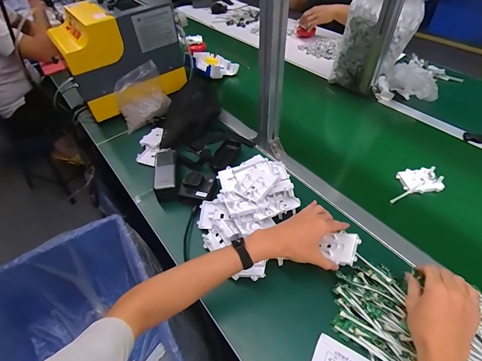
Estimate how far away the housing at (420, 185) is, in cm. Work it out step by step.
Endpoints: (389, 201), (444, 186)
Actual span ~ 13.5 cm
Span in the image = sqrt((444 - 389)**2 + (201 - 186)**2) = 57 px
Focal length ~ 280 px
Distance from the camera = focal length * actual span / span in the image = 280 * 13.5 / 57 = 66.3 cm
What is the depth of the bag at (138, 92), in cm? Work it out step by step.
Endpoints: (130, 71), (151, 122)
Actual span ~ 17.5 cm
Span in the image = sqrt((151 - 130)**2 + (122 - 71)**2) = 55 px
Distance from the camera = focal length * actual span / span in the image = 280 * 17.5 / 55 = 89.1 cm
